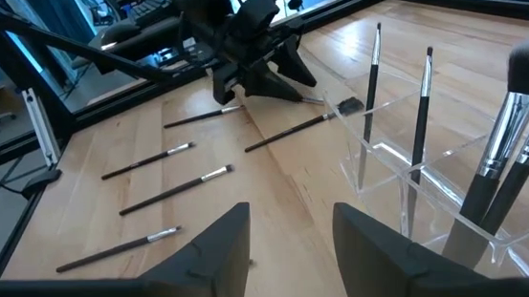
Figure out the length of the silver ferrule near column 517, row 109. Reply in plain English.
Maybe 2 inches.
